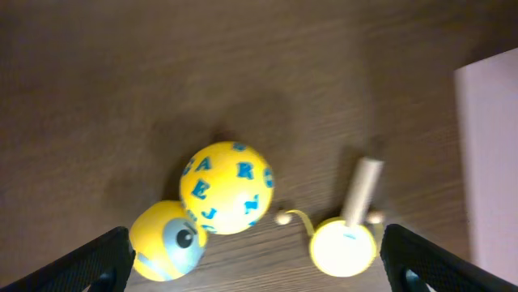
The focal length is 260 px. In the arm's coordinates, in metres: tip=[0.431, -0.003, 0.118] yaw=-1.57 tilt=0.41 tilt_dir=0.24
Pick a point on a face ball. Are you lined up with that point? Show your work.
Face ball: pixel (167, 239)
Where the gripper would land: (271, 189)
Gap right in the picture ≈ -0.069 m
Gap up in the picture ≈ -0.035 m
Picture right, in the arm's axes = (cos(yaw), sin(yaw)) = (cos(-1.57), sin(-1.57)) = (0.001, -1.000)
Picture up, in the arm's axes = (-sin(yaw), cos(yaw)) = (1.000, 0.001)
Move = gap right × picture right + gap up × picture up = -0.069 × (0.001, -1.000) + (-0.035) × (1.000, 0.001) = (-0.035, 0.069) m
New position = tip + move = (0.431, -0.003) + (-0.035, 0.069) = (0.396, 0.066) m
Distance to move = √((-0.035)² + 0.069²) = 0.077 m
Lined up (within 0.02 m)? 0.077 ≥ 0.02, so no
